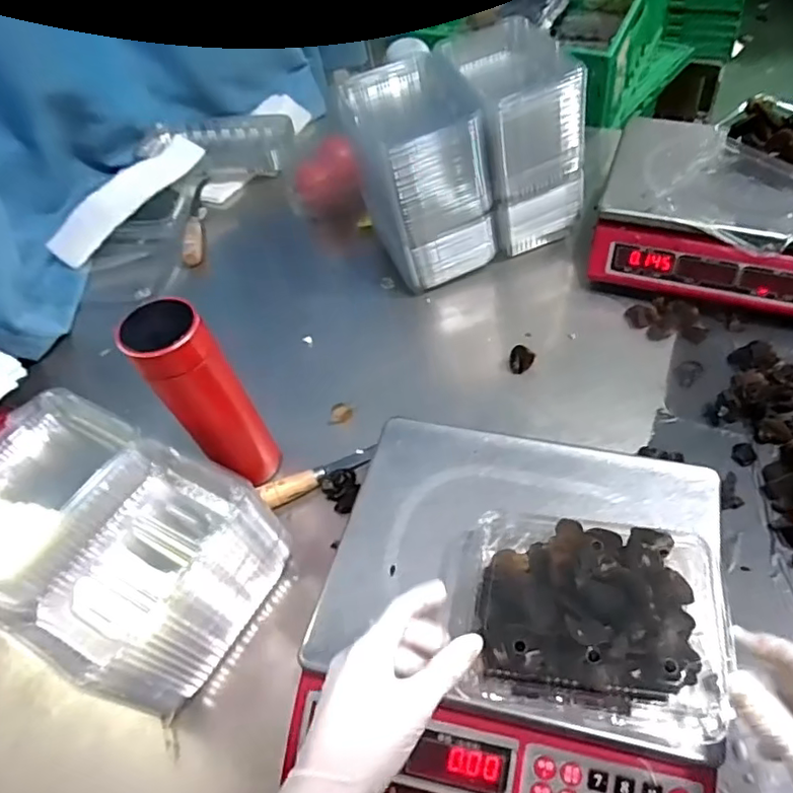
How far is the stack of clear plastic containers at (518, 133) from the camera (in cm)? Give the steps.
Opposite edges: (498, 21), (567, 232)
Physical size ≈ 30.1 cm
Apparent size = √((567 − 498)² + (232 − 21)²) = 222 px
Focal length ≈ 590 px
Depth = focal length × physical size ÷ apparent size = 590 × 30.1 ÷ 222 = 80.0 cm
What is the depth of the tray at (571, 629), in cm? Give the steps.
Opposite edges: (449, 620), (729, 618)
Physical size ≈ 19.5 cm
Apparent size = √((729 − 449)² + (620 − 618)²) = 280 px
Depth = focal length × physical size ÷ apparent size = 590 × 19.5 ÷ 280 = 41.1 cm
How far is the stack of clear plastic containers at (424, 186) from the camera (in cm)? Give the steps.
Opposite edges: (393, 61), (458, 278)
Physical size ≈ 29.6 cm
Apparent size = √((458 − 393)² + (278 − 61)²) = 227 px
Depth = focal length × physical size ÷ apparent size = 590 × 29.6 ÷ 227 = 76.9 cm
